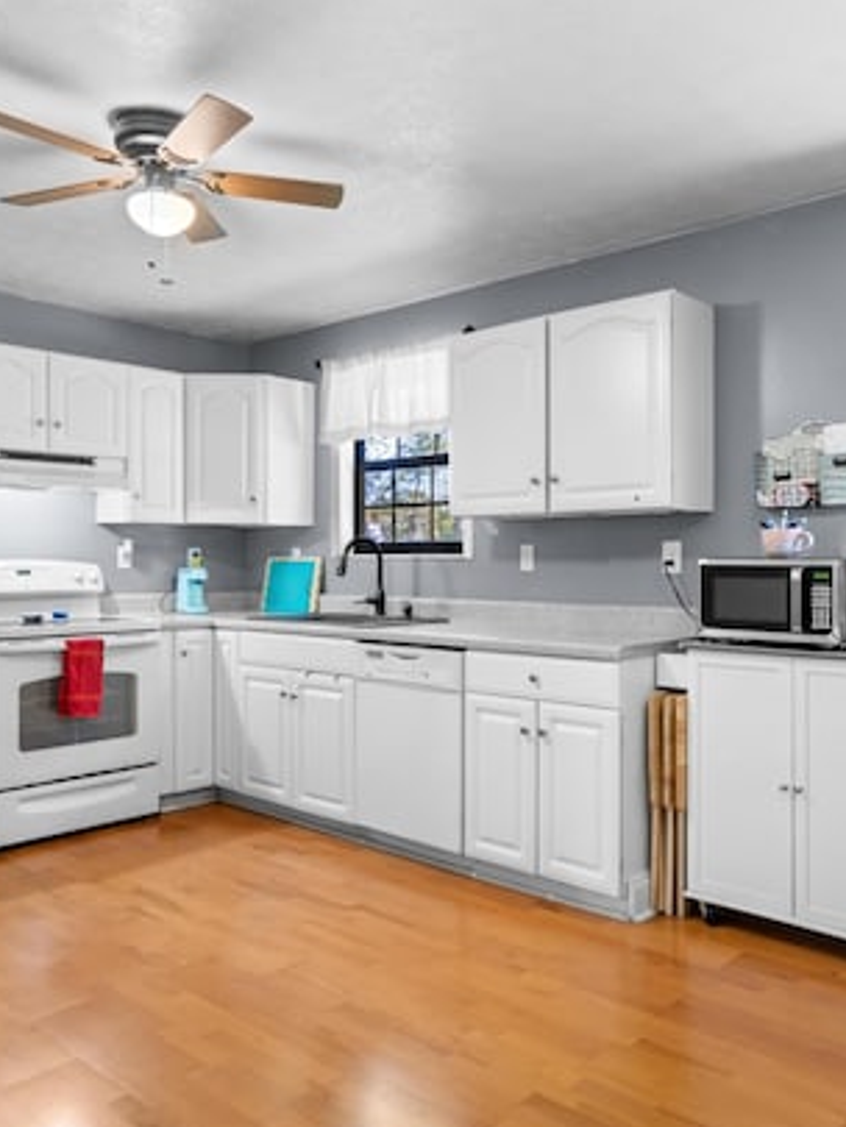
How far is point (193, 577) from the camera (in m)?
5.379
